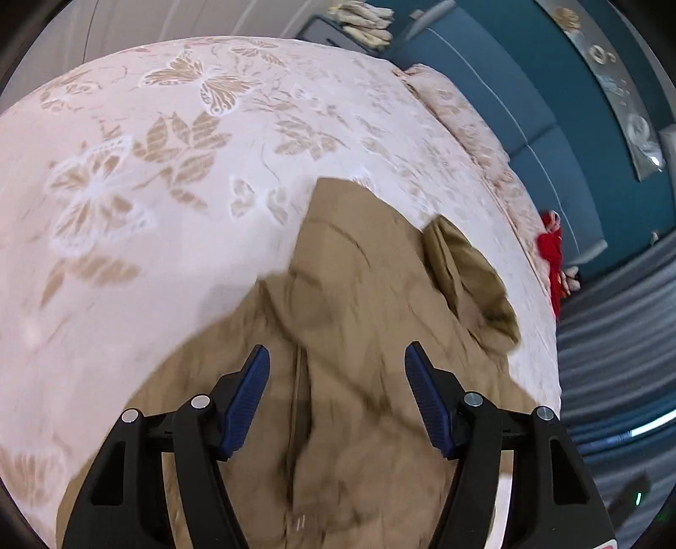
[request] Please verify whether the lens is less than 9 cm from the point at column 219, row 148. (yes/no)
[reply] no
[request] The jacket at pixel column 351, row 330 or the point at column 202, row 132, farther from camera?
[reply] the point at column 202, row 132
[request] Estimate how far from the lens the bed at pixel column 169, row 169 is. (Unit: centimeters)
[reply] 17.0 cm
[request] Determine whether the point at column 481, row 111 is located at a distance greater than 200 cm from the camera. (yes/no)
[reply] no
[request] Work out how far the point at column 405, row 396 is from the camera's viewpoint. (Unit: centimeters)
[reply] 16.7 cm
